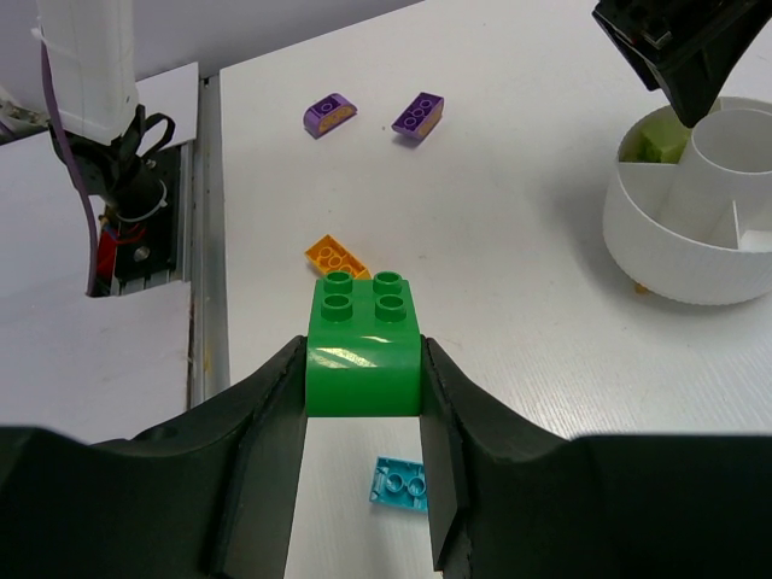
Between the green lego near (363, 364) and the purple brick near (333, 109), the one lying at greater depth is the purple brick.
Judging from the image, the purple brick near (333, 109) is about 2.5 in long.
The distance separating the purple brick near (333, 109) and the green lego near (363, 364) is roughly 20.5 in.
The width of the purple brick near (333, 109) is 1.5 in.
The physical width of the green lego near (363, 364) comes out to 1.2 in.
